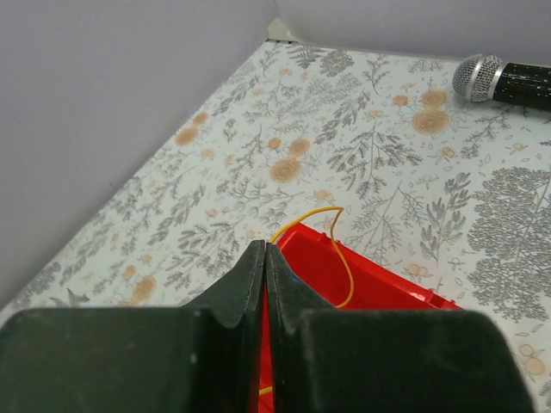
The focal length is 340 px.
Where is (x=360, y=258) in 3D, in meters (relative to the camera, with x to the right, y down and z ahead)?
(0.067, 0.036, 0.248)

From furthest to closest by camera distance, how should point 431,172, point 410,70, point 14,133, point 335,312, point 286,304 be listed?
point 410,70, point 14,133, point 431,172, point 286,304, point 335,312

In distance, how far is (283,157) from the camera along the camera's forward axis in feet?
1.460

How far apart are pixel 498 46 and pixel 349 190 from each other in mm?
285

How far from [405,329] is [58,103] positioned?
0.506 m

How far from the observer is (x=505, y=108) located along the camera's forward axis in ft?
1.222

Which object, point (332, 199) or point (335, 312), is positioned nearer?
point (335, 312)

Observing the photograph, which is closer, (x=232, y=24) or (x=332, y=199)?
(x=332, y=199)

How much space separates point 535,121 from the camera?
13.83 inches

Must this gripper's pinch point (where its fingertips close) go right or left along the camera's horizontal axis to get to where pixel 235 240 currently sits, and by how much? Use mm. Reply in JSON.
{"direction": "left", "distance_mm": 37}

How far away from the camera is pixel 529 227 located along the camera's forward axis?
11.59 inches

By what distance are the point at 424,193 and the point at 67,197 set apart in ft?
1.525

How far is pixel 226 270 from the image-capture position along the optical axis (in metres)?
0.374

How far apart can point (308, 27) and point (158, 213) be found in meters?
0.441

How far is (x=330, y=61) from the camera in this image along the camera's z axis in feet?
1.739

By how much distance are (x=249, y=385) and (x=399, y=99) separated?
445mm

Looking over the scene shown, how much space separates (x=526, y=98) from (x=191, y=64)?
46.1 cm

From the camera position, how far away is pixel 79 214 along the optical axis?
1.636 feet

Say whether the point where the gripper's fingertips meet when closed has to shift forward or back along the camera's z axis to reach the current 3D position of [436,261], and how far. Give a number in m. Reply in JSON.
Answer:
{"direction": "forward", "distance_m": 0.156}

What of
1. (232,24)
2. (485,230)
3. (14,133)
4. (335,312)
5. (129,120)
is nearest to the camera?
(335,312)

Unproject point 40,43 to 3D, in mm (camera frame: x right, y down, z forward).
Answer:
(-268, -195, 391)

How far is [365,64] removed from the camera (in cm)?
49.8

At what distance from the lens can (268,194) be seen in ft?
1.370

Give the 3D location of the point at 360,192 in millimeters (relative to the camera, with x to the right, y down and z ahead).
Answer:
(101, -19, 374)

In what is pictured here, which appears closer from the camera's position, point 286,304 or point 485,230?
point 286,304

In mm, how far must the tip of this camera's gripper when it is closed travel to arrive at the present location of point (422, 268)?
213

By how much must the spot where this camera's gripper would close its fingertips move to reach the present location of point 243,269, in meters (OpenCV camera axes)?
(-0.007, 0.001, -0.042)
